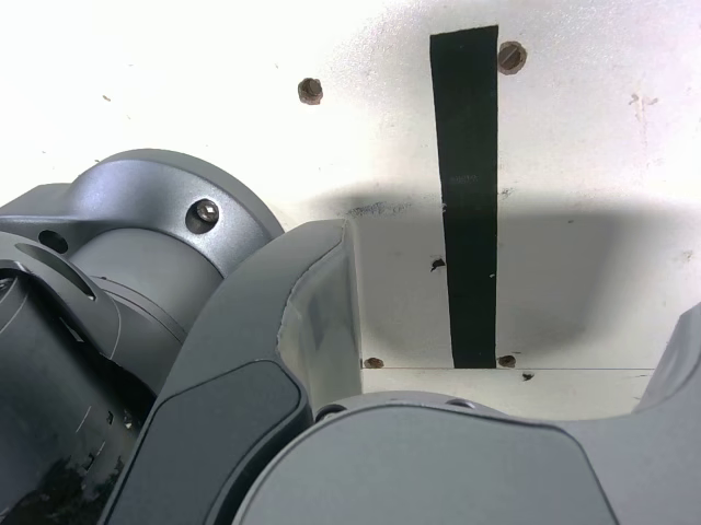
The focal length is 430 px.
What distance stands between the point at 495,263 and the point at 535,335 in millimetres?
45

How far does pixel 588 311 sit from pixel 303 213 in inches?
4.99

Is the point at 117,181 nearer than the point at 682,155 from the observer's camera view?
No

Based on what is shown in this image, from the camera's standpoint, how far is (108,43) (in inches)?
5.74

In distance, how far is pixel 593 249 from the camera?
0.535 ft

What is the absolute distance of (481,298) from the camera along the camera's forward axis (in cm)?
18.5

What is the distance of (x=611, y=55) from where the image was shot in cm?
12.5

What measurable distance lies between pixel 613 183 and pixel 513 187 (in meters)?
0.033

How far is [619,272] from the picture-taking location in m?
0.167

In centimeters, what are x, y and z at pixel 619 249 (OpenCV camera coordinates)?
(10.4, -0.5, 16.1)

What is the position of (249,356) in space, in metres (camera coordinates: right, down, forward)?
(-0.017, 0.017, 0.076)

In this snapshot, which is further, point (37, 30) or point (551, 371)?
point (551, 371)

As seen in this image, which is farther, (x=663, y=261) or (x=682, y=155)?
(x=663, y=261)

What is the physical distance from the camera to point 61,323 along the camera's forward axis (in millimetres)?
107

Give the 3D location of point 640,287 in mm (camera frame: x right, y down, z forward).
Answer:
(117, 10, 169)

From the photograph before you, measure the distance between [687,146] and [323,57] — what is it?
121mm

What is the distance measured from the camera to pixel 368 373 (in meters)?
0.226

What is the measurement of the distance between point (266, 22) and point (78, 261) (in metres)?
0.104

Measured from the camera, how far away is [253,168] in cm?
16.6

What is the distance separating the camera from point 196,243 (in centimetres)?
16.3

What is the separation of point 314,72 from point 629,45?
0.094m

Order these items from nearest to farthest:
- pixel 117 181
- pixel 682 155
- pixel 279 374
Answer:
1. pixel 279 374
2. pixel 682 155
3. pixel 117 181

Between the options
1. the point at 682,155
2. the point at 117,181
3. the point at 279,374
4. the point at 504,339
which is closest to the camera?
the point at 279,374
